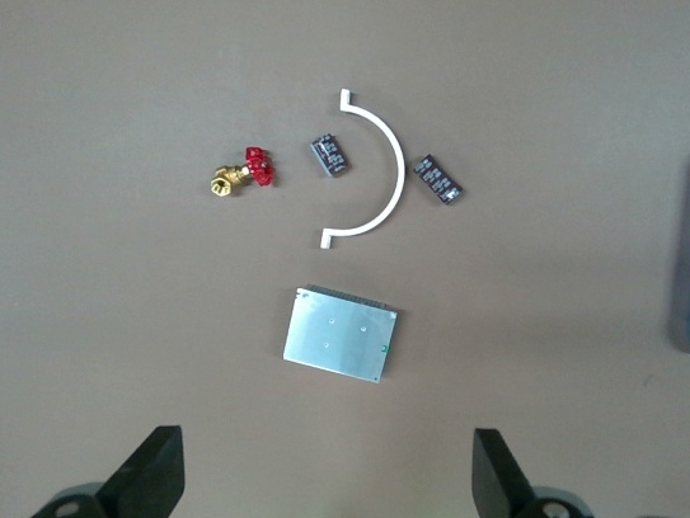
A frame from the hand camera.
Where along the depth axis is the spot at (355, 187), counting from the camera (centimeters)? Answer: about 64.0 cm
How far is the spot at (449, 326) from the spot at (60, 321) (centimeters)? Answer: about 55.2 cm
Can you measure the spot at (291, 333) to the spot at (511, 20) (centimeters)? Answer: about 47.1 cm
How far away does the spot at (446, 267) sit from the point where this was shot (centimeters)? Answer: about 64.2 cm
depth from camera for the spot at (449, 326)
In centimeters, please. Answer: about 65.3 cm
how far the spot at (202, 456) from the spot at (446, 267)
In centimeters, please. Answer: about 44.9 cm
